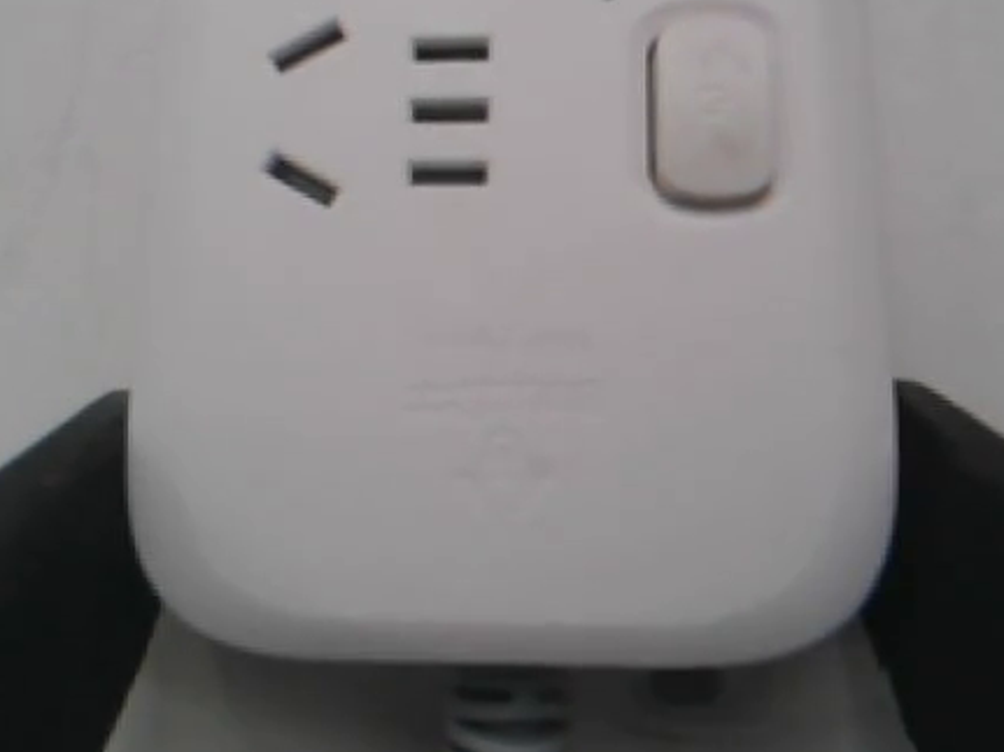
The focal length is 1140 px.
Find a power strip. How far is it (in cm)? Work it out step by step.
Location: (515, 380)
Edges: (159, 186), (870, 186)
Size in the image = 870 − 159 = 711 px
Actual size ≈ 6.9 cm
Distance = focal length × actual size / size in the image = 1140 × 6.9 / 711 = 11.1 cm
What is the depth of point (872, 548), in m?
0.101
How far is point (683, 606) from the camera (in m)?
0.100
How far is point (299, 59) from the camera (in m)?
0.115
